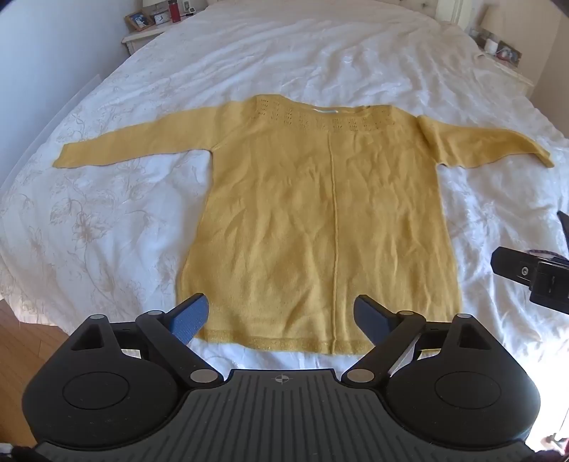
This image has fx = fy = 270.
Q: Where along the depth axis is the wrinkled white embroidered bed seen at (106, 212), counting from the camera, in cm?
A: 35.6 centimetres
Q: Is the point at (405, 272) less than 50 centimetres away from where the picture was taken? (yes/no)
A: yes
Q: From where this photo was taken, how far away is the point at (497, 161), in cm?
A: 40.0 centimetres
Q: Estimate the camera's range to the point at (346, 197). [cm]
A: 38.2 centimetres
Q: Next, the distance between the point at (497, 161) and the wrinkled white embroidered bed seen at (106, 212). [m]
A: 0.746 metres
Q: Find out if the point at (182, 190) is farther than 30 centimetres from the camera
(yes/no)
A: yes
